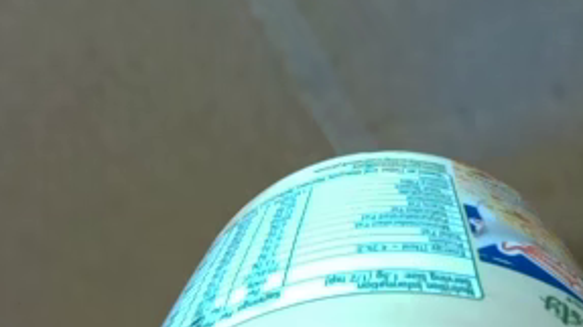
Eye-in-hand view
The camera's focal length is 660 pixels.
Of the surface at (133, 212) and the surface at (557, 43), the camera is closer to the surface at (557, 43).
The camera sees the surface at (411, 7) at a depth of 170mm.
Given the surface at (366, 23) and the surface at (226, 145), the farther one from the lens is the surface at (226, 145).
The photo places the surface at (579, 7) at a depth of 152mm.
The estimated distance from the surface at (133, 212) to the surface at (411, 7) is 136mm.
